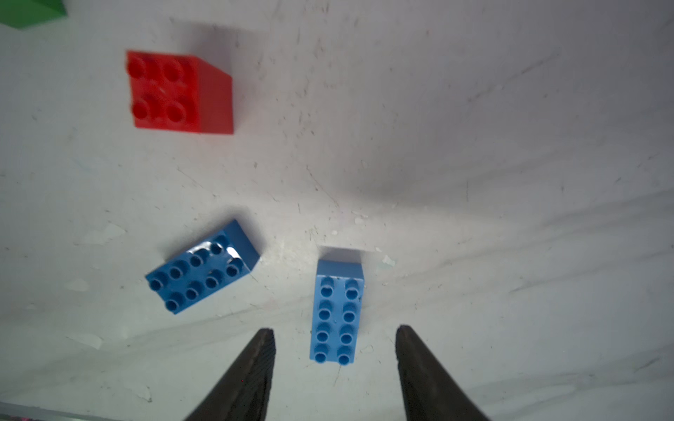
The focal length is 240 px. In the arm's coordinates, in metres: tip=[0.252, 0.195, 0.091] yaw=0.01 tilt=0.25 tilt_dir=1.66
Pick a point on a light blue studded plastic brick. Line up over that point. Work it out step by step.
Light blue studded plastic brick: at (340, 279)
Where the gripper would land: (336, 259)
Gap right in the image ~ 0.003 m
Gap up in the image ~ -0.007 m
Image right, in the arm's axes = (cos(yaw), sin(yaw)) = (cos(0.01), sin(0.01)) = (1.000, 0.010)
Image up, in the arm's axes = (-sin(yaw), cos(yaw)) = (-0.010, 1.000)
Move = gap right * image right + gap up * image up = 0.003 * (1.000, 0.010) + (-0.007) * (-0.010, 1.000) = (0.003, -0.007) m
New position = tip + move = (0.252, 0.195) + (0.003, -0.007) = (0.255, 0.188) m
Length of the move = sqrt(0.003**2 + (-0.007)**2) = 0.008 m
Lined up to begin with (within 0.02 m)? 0.008 < 0.02, so yes
